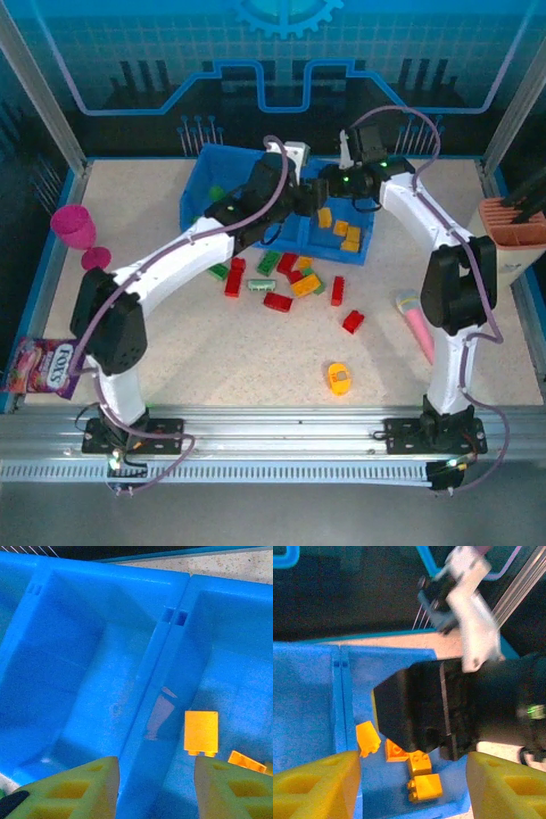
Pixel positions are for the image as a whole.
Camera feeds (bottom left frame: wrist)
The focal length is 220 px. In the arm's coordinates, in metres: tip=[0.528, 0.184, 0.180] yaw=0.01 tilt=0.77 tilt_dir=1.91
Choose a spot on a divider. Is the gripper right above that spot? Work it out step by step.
Divider: pixel (157, 676)
Spot straight below the gripper: (200, 753)
Gap right in the picture ≈ -0.013 m
Gap up in the picture ≈ 0.056 m
Picture right, in the arm's axes = (cos(yaw), sin(yaw)) = (cos(0.01), sin(0.01)) = (1.000, 0.010)
Picture up, in the arm's axes = (-sin(yaw), cos(yaw)) = (-0.010, 1.000)
Move = gap right × picture right + gap up × picture up = -0.013 × (1.000, 0.010) + 0.056 × (-0.010, 1.000) = (-0.014, 0.056) m
New position = tip + move = (0.528, 0.184) + (-0.014, 0.056) = (0.514, 0.240) m
Length of the move = √((-0.014)² + 0.056²) = 0.058 m
Lined up (within 0.02 m)? 0.058 ≥ 0.02, so no
